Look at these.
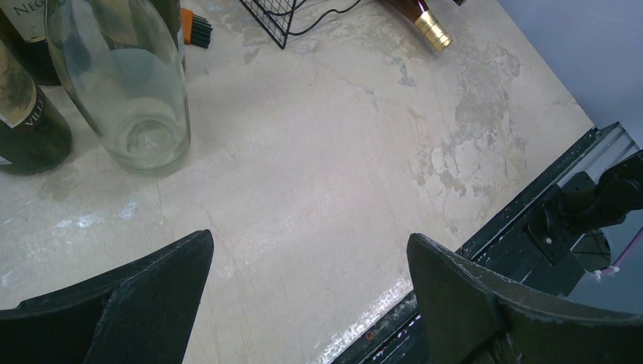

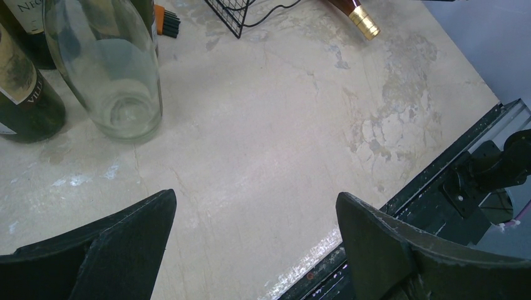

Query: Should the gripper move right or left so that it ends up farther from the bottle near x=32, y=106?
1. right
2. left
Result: 1
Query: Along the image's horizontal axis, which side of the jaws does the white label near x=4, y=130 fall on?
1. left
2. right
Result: 1
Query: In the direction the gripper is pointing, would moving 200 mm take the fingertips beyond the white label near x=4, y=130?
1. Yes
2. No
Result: 1
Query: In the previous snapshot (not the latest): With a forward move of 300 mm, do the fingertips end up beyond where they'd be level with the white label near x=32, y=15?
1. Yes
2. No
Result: 1
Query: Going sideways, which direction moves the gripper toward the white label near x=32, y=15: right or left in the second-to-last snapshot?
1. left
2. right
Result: 1
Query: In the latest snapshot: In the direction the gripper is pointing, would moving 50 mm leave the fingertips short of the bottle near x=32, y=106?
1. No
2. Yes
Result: 2
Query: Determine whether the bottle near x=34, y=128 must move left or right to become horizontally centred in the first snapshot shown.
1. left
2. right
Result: 2
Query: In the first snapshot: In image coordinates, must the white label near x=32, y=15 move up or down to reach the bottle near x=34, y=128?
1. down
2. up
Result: 1
